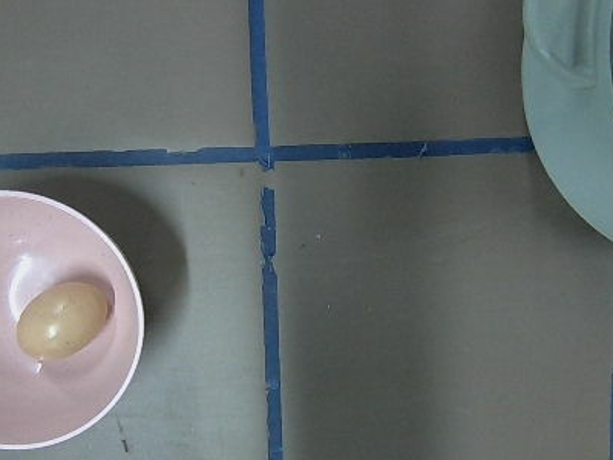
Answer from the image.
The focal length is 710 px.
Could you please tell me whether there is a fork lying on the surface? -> No, there is no fork in view.
Say the depth of the point at 367,335. (in meters) -> Depth: 0.478 meters.
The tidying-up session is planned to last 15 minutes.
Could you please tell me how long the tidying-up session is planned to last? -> 15 minutes
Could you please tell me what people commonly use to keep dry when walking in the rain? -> An umbrella
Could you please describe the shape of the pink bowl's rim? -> The visible part of the rim is curved, like part of a circle.
The egg located at 63,319 — depth (meters)? -> Roughly 0.425 meters from the viewpoint.
distance from camera to the point at 141,394 (meters)? -> Depth: 0.474 meters.
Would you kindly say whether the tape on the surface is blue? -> Yes, the tape is blue.
